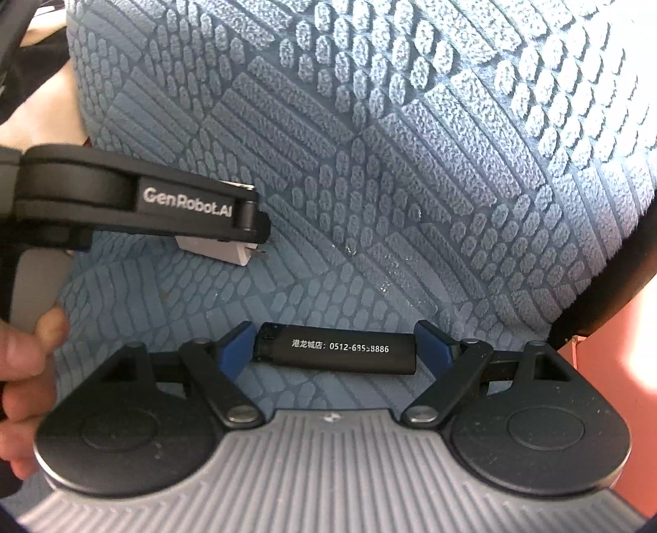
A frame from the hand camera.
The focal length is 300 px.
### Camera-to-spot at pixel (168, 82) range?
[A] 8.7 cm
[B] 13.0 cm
B

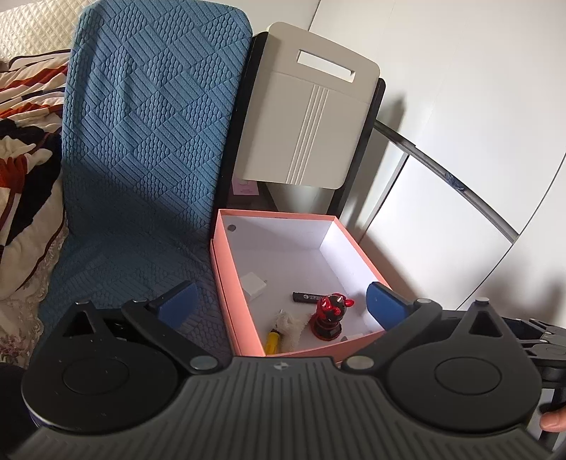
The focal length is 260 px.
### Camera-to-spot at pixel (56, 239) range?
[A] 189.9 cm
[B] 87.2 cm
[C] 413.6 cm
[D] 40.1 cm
D

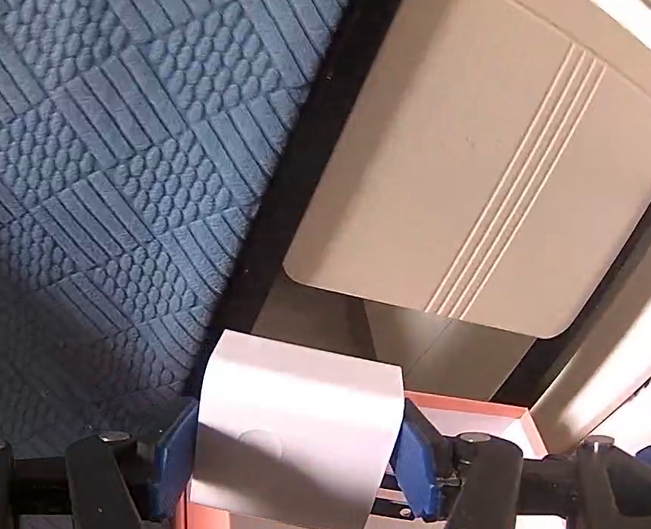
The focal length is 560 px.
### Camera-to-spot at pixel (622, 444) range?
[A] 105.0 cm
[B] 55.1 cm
B

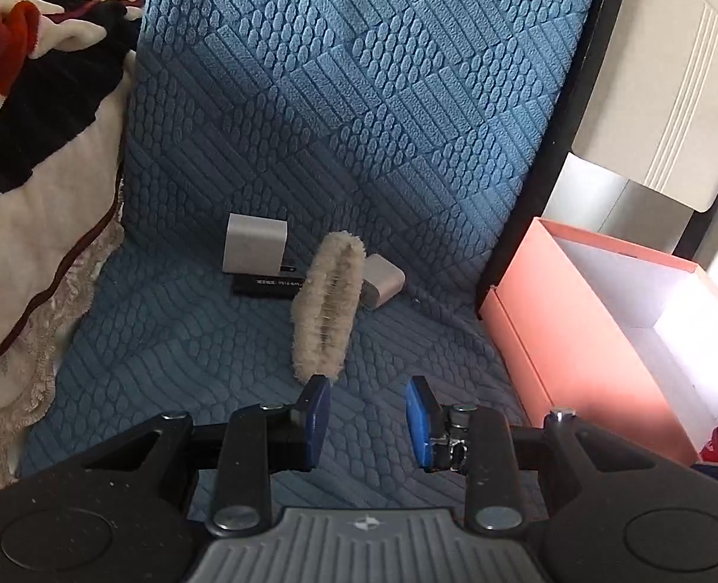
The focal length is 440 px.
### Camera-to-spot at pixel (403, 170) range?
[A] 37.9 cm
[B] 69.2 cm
A

